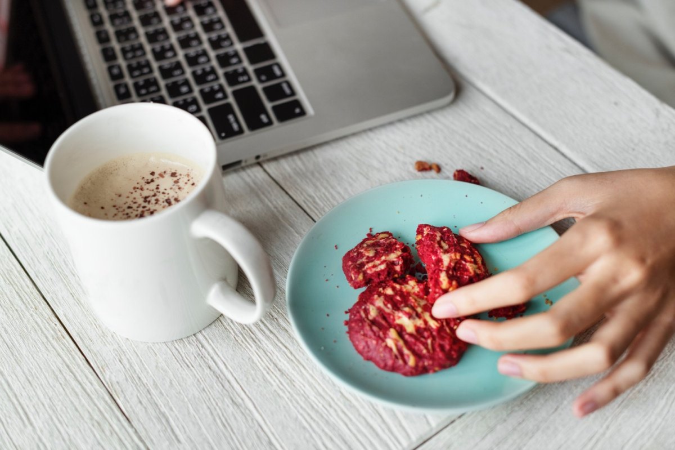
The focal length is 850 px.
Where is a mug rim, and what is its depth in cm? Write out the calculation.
Position in the image: (147, 217)
Opposite edges: (44, 173), (216, 156)
Size in the image = sqrt((216 - 44)^2 + (173 - 156)^2) = 173 px
True size ≈ 8.5 cm
Distance = focal length * true size / size in the image = 850 * 8.5 / 173 = 41.8 cm
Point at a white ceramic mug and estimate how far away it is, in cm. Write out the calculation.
Position in the image: (164, 243)
Opposite edges: (89, 115), (210, 322)
Size in the image = sqrt((210 - 89)^2 + (322 - 115)^2) = 240 px
True size ≈ 12.2 cm
Distance = focal length * true size / size in the image = 850 * 12.2 / 240 = 43.2 cm
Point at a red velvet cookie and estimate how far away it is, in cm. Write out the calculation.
Position in the image: (402, 330)
Opposite edges: (356, 303), (458, 361)
Size in the image = sqrt((458 - 356)^2 + (361 - 303)^2) = 117 px
True size ≈ 6.1 cm
Distance = focal length * true size / size in the image = 850 * 6.1 / 117 = 44.3 cm
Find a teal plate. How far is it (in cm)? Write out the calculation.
Position in the image: (334, 293)
Opposite edges: (304, 239), (567, 346)
Size in the image = sqrt((567 - 304)^2 + (346 - 239)^2) = 284 px
True size ≈ 15.8 cm
Distance = focal length * true size / size in the image = 850 * 15.8 / 284 = 47.3 cm
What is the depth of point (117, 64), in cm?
60.8
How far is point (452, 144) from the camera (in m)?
0.575
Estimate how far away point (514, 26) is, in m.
0.661
